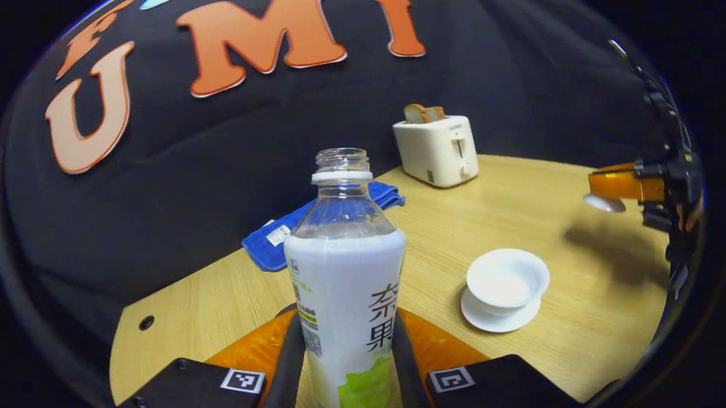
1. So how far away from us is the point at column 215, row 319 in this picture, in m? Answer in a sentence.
The point at column 215, row 319 is at a depth of 0.301 m.
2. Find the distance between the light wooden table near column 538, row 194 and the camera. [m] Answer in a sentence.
The depth of the light wooden table near column 538, row 194 is 0.399 m.
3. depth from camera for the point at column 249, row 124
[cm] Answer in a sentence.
The point at column 249, row 124 sits 48.1 cm from the camera.
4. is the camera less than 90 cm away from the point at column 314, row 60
Yes
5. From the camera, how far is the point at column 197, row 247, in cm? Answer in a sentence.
From where the picture was taken, the point at column 197, row 247 is about 49.0 cm away.
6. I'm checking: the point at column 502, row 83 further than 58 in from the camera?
No
